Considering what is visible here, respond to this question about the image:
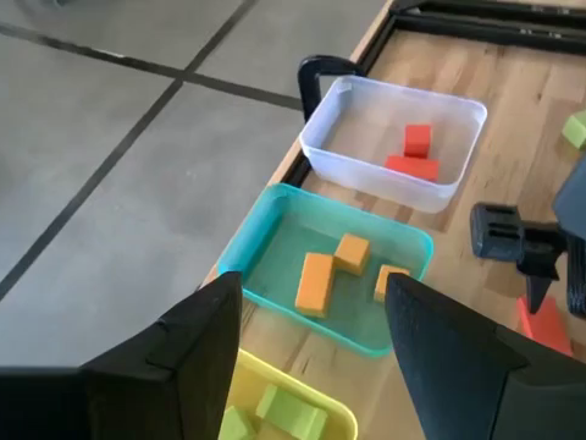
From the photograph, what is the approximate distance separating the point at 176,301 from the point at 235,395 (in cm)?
107.8

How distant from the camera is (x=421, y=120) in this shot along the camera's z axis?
1.679 feet

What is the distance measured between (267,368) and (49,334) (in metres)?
1.407

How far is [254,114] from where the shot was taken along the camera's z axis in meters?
1.831

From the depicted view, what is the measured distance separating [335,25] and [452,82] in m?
1.722

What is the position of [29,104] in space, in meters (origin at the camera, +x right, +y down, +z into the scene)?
(-1.502, -0.659, 2.210)

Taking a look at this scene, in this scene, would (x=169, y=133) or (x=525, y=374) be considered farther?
(x=169, y=133)

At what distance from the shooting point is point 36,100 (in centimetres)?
222.0

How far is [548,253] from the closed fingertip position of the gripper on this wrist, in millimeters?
243

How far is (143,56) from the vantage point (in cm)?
226.3

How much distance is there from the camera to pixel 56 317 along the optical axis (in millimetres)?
1445

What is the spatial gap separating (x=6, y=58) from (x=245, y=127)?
1.919 m

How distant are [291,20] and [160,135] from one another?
971 millimetres

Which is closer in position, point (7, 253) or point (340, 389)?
point (340, 389)

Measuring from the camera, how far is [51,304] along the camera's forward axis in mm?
1479

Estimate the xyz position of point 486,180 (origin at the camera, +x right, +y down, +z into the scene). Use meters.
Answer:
(0.229, -0.047, 0.471)

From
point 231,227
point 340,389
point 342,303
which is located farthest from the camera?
point 231,227

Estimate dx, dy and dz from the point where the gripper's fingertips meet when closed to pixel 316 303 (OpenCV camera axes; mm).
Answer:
(16, 64, 286)

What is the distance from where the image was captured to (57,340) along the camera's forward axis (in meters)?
1.395

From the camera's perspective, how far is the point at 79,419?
35mm

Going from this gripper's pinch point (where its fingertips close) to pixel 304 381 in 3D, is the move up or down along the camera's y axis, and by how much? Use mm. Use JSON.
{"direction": "down", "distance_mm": 139}

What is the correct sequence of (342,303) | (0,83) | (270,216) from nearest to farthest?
(342,303) < (270,216) < (0,83)

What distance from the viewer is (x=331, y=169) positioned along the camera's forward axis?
0.477 meters

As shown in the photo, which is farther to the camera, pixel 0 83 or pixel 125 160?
pixel 0 83

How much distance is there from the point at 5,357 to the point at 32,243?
484 mm

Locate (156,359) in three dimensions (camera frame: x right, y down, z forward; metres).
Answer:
(-0.021, 0.021, 0.060)

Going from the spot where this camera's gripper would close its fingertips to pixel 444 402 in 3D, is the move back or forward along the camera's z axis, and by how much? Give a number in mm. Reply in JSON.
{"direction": "back", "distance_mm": 32}
